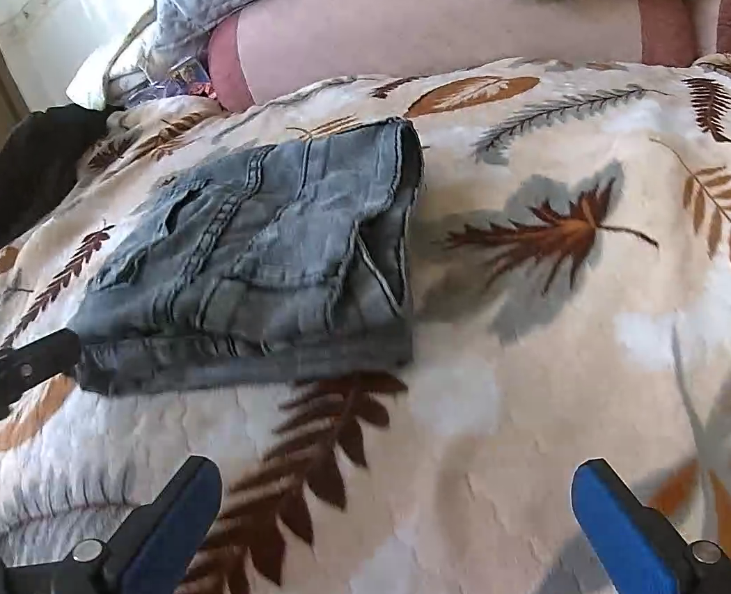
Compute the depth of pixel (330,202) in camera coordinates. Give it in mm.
About 258 mm.
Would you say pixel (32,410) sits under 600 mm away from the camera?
yes
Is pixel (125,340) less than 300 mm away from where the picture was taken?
yes
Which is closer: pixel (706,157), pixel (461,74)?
The nearer one is pixel (706,157).
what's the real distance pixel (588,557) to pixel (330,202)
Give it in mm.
228 mm or so.
